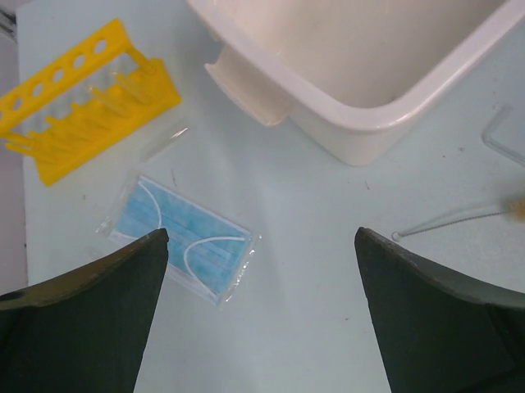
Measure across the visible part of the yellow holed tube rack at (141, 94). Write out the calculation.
Real size: about 21.6 cm
Opposite edges: (12, 150), (149, 59)
Size in the image = sqrt((149 - 12)^2 + (150 - 59)^2) = 164 px
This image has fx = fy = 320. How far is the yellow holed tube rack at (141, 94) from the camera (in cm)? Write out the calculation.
Depth = focal length * real size / size in the image = 320 * 21.6 / 164 = 42.1 cm
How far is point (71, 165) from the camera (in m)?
0.450
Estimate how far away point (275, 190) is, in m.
0.380
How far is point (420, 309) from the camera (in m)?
0.088
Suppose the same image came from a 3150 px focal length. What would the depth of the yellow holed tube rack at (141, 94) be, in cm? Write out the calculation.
Depth = focal length * real size / size in the image = 3150 * 21.6 / 164 = 414.9 cm
